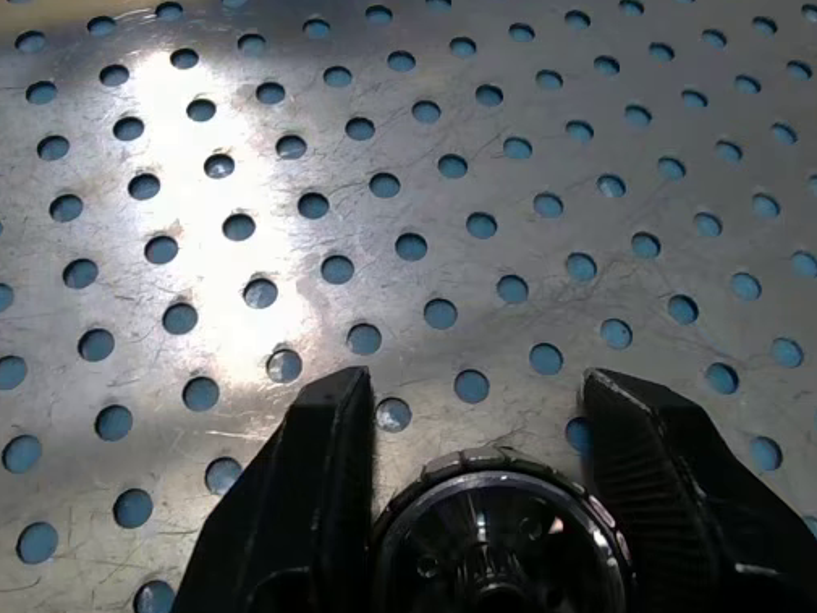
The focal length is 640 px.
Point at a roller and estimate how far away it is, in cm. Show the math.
Position in the image: (497, 566)
Edge pixels: (371, 582), (631, 582)
Apparent size = 631 − 371 = 260 px
True size ≈ 3.2 cm
Depth = focal length × true size / apparent size = 640 × 3.2 / 260 = 7.9 cm
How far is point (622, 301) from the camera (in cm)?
11.7
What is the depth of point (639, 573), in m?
0.080
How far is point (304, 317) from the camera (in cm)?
11.1
